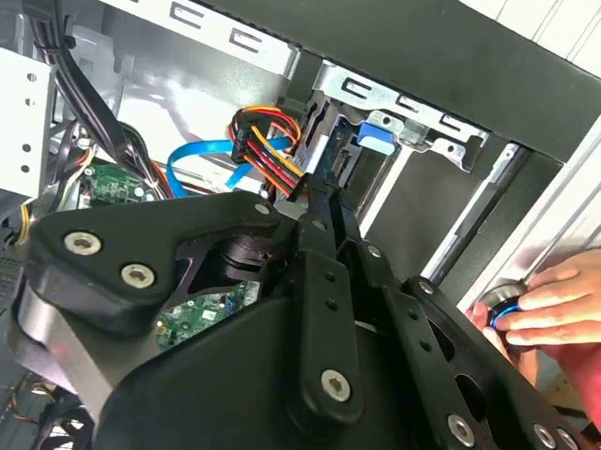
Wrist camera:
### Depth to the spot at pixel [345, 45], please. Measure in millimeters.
140 mm

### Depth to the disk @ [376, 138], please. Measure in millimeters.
168 mm

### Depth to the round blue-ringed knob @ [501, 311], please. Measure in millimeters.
424 mm

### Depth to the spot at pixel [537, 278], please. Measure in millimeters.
402 mm

